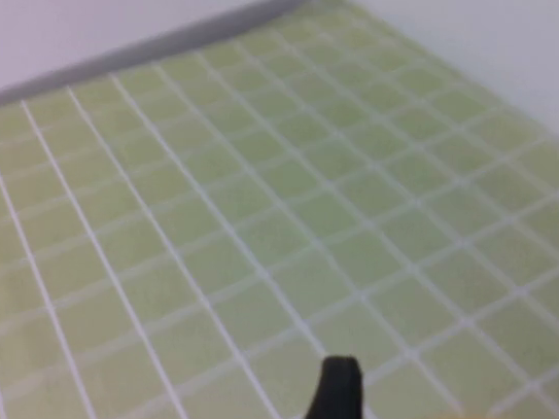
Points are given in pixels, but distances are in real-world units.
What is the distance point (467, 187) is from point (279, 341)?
198 mm

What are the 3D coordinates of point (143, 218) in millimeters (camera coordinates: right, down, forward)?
(-100, 7, 462)

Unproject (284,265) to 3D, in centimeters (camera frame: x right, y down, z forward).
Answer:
(0.3, 3.8, 41.6)

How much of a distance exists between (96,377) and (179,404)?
0.180ft

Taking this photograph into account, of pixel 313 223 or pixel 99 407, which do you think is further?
pixel 313 223

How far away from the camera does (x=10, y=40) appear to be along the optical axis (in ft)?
1.945

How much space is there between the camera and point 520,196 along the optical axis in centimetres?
45.7

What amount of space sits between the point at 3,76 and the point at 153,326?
1.135 ft

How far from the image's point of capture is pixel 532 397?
33.2 cm

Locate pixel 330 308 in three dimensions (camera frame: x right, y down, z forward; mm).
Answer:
(32, 62, 385)

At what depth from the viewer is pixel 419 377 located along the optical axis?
1.134 ft

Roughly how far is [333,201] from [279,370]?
0.155 metres

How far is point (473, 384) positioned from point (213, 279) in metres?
0.174

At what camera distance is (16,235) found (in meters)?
0.459

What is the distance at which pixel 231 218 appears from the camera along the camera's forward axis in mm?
458

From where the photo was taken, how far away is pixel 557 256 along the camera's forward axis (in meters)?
0.410

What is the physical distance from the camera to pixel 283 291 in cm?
39.8

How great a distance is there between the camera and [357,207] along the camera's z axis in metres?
0.459

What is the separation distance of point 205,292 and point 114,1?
0.351m
